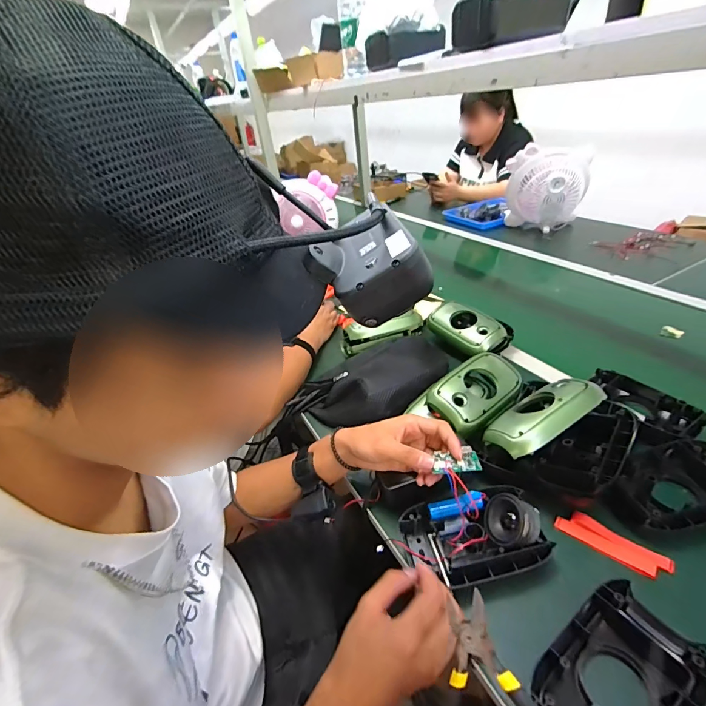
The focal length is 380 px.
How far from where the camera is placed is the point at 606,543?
0.44 meters

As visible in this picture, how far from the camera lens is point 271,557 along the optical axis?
0.64 meters

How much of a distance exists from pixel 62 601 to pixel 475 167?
6.650 feet

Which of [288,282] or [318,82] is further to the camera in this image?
[318,82]

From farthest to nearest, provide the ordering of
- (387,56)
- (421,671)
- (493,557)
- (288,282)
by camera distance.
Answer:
(387,56)
(493,557)
(421,671)
(288,282)

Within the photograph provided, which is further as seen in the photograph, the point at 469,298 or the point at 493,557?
the point at 469,298

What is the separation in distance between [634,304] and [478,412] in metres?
1.03

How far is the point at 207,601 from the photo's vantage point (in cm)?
48.4

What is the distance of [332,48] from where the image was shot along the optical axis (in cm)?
109.5

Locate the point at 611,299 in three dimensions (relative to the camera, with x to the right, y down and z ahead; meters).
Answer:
(0.876, -0.182, 1.294)

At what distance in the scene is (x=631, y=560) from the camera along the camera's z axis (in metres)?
0.42

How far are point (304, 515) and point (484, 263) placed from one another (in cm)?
171.7

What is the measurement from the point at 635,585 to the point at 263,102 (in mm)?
1651

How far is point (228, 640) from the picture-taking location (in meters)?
0.50

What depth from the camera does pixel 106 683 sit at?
25.7 centimetres

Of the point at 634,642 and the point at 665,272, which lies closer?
the point at 634,642

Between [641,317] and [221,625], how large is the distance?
1400 millimetres

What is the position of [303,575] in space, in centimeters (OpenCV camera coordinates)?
(-7.9, 35.7, 61.3)

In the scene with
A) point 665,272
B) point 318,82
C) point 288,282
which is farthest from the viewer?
point 318,82

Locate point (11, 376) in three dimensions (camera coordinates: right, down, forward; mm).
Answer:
(-141, 10, 158)

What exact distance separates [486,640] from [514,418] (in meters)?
0.30

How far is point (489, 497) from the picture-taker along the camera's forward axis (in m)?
0.46

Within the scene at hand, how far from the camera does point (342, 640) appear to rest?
1.193 feet
